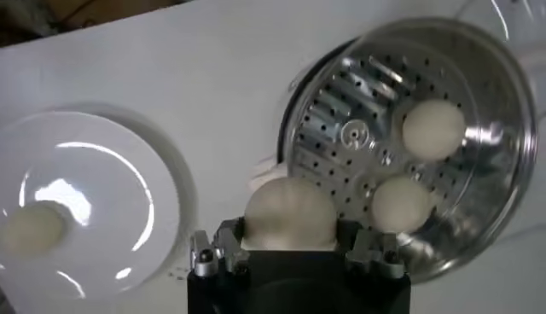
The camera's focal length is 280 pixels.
Report the depth value at the point at (69,87). (Unit: centimeters) 43.6cm.
What's the depth to the point at (352,68)? (Unit: centimeters) 34.7cm from the camera.
the camera and the point at (164,216) less than 30cm apart? Write 1 for yes and 0 for no. 0
